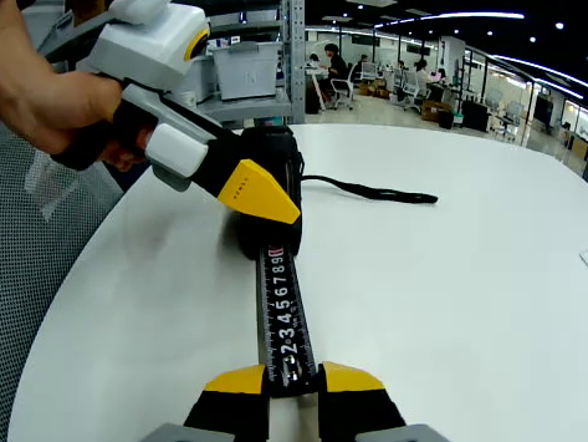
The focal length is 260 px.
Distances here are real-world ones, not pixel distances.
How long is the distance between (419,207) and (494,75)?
626.1 cm

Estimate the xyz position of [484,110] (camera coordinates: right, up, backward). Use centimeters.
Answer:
(344.4, 210.7, -357.0)

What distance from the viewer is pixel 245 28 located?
1.723 metres

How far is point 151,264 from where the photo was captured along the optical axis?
191 mm

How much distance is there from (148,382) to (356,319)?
12.9 cm

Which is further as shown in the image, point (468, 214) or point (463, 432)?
point (468, 214)

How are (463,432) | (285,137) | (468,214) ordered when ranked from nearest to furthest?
(463,432)
(285,137)
(468,214)

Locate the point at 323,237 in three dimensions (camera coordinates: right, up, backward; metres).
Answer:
(0.024, -0.013, -0.214)

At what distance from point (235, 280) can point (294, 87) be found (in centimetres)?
87.5

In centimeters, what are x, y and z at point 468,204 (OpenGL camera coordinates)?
(20.2, 2.2, -25.7)

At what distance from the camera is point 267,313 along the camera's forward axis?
138 mm

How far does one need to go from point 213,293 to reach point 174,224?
0.337 ft

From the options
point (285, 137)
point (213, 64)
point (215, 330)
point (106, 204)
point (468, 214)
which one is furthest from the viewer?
point (213, 64)

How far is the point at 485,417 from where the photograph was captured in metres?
0.082

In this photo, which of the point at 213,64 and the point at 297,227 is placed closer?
the point at 297,227

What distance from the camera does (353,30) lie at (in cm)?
498.5

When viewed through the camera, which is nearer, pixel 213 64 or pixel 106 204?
pixel 106 204

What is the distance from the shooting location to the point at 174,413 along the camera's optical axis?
0.319 ft

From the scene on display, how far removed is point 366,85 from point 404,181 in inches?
235.29

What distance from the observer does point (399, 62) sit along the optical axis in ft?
15.951

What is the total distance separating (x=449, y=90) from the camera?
3.741 metres

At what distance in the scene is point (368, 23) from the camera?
4814 mm

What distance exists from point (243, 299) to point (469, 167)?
399 mm
